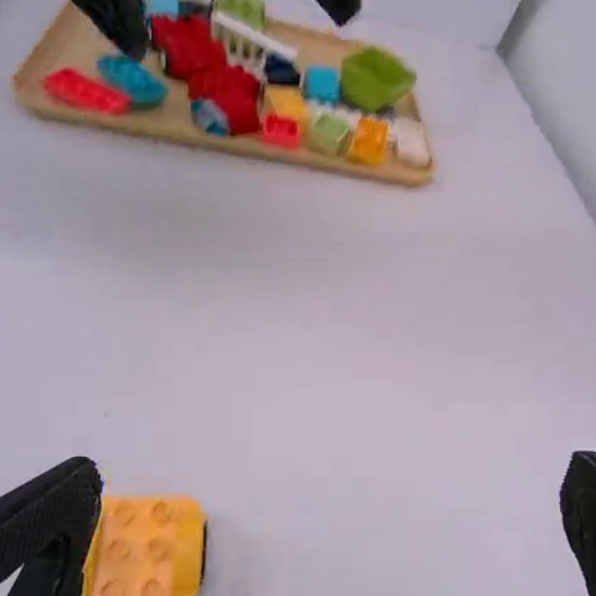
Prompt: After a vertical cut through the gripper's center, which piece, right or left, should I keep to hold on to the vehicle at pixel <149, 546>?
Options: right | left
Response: left

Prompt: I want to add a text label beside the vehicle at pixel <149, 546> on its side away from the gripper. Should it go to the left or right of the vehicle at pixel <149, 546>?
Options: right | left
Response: left

